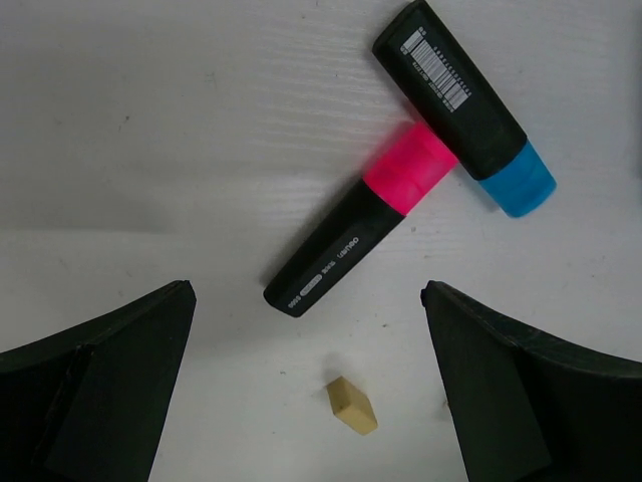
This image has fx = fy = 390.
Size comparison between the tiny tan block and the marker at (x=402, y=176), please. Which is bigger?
The marker
